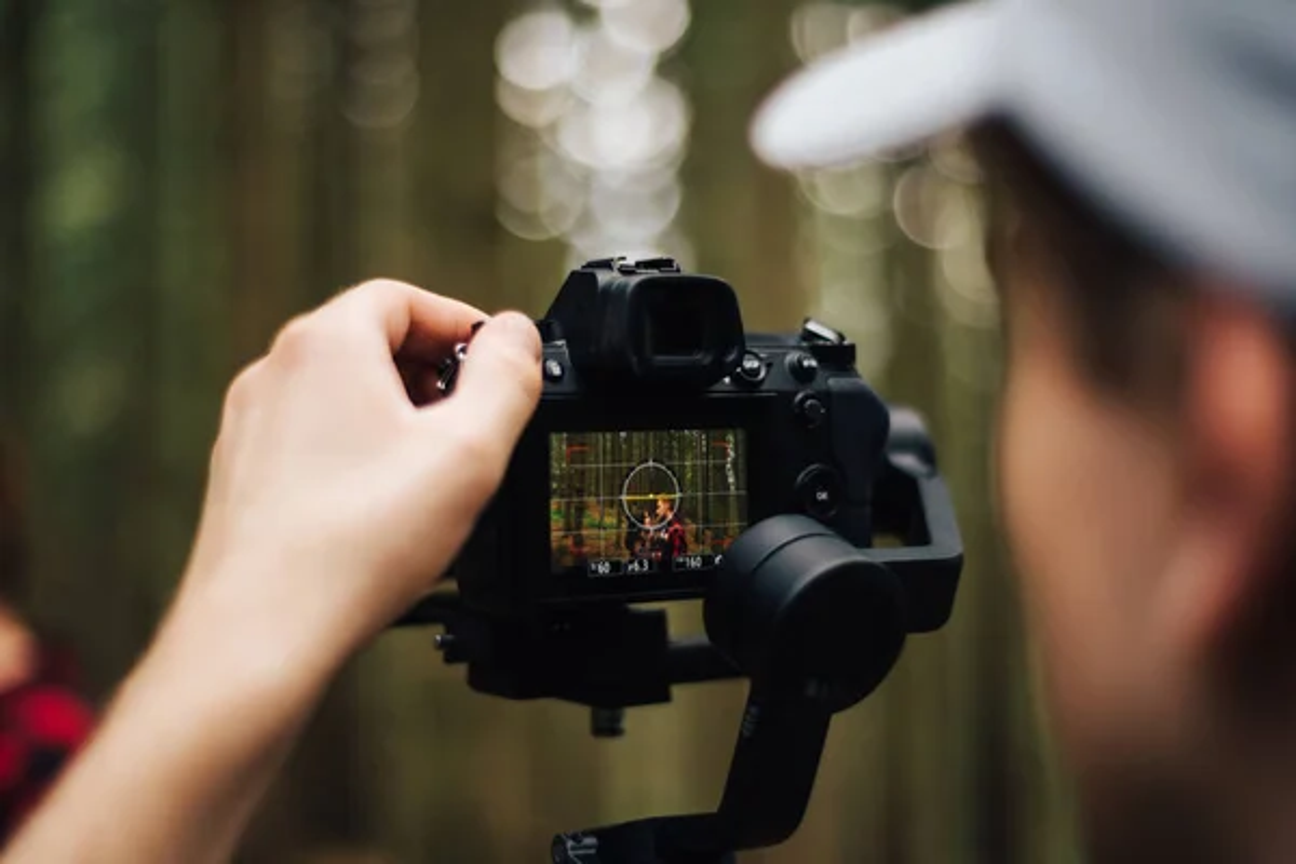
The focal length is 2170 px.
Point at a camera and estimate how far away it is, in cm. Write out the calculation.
Location: (670, 446)
Endpoints: (459, 562), (852, 346)
Size in pixels = √((852 - 459)² + (562 - 346)²) = 448 px
True size ≈ 14.0 cm
Distance from the camera = focal length × true size / size in pixels = 2170 × 14.0 / 448 = 67.8 cm
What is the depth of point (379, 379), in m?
0.552
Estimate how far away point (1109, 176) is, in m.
0.413
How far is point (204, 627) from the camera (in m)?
0.511
